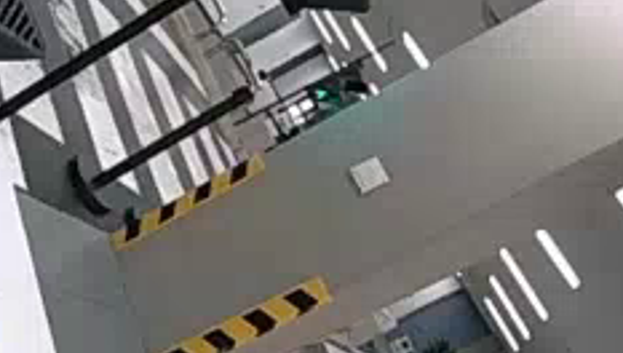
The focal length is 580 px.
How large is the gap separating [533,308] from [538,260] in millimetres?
1782

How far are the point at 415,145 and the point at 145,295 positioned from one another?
1.310 meters

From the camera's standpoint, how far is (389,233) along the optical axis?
7.571ft

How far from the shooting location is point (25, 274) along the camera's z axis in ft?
1.664

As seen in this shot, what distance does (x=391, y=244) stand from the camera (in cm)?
229.0

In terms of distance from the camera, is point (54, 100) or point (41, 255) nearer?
point (41, 255)

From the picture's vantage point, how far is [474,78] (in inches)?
97.41

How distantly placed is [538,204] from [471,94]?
534 millimetres

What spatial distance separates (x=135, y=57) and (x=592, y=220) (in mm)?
4024

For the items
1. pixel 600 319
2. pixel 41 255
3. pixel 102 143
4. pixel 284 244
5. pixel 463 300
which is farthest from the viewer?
pixel 463 300

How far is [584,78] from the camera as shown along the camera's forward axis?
7.741ft

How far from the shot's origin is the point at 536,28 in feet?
8.185

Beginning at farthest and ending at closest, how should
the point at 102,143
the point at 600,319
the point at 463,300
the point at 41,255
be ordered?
the point at 463,300, the point at 600,319, the point at 102,143, the point at 41,255

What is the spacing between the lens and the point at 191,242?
2.505 meters

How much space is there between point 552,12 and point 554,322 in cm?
618.9

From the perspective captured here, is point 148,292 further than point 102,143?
No

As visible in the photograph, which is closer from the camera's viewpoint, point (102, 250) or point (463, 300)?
point (102, 250)

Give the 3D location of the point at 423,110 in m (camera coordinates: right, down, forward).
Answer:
(0.455, -0.268, 2.478)

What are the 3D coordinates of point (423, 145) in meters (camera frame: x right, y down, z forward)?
(0.445, -0.121, 2.416)

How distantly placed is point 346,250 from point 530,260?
18.239 feet

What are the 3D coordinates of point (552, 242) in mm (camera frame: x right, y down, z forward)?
(2397, 670, 6077)

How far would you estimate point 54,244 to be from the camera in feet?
6.951

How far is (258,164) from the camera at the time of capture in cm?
257.3
